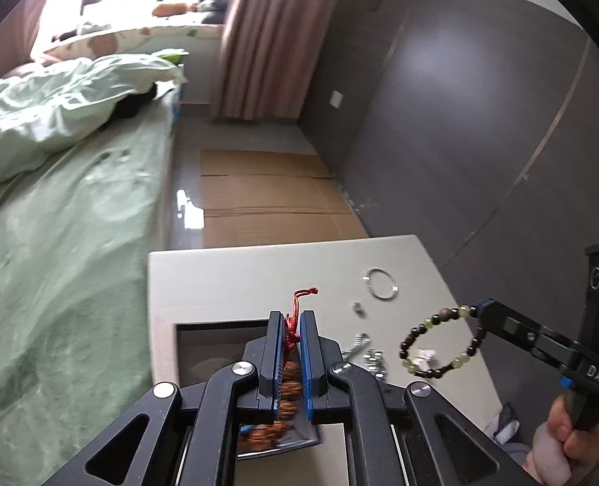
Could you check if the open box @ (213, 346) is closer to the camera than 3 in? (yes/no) No.
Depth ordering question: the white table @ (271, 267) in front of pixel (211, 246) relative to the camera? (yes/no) Yes.
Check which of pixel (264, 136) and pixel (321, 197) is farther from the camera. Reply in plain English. In terms of distance to the camera, between pixel (264, 136) and pixel (321, 197) the larger belongs to pixel (264, 136).
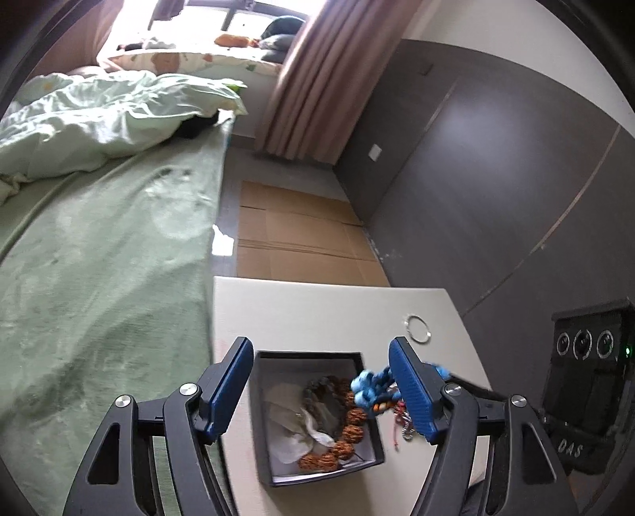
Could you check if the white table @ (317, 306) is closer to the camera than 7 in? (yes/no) No.
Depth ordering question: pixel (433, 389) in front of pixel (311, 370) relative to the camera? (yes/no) Yes.
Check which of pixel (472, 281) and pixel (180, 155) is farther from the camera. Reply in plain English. In terms of distance to the camera, between pixel (472, 281) and pixel (180, 155) the larger belongs to pixel (472, 281).
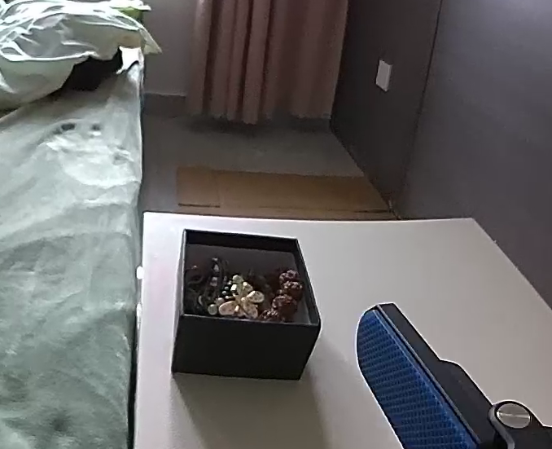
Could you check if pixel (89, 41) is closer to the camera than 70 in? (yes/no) Yes.
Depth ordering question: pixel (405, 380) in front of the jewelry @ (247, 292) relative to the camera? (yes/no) Yes.
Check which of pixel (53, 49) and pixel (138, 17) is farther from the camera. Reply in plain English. In terms of distance to the camera, between pixel (53, 49) and pixel (138, 17) the larger belongs to pixel (138, 17).
